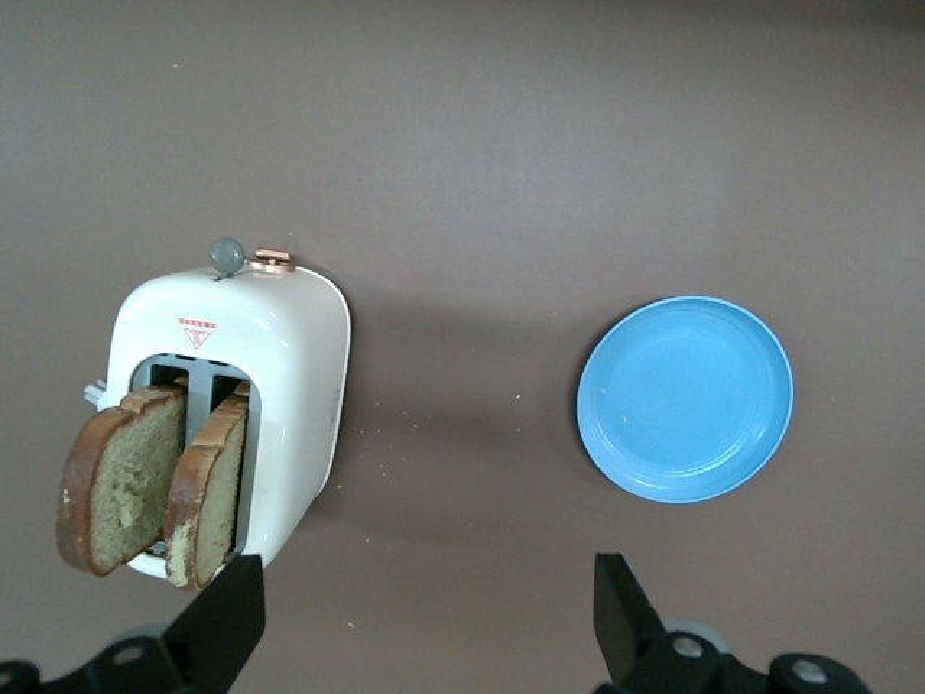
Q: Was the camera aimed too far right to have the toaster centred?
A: yes
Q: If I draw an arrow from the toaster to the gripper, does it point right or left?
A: right
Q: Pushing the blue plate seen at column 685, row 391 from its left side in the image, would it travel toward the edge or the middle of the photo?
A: the edge
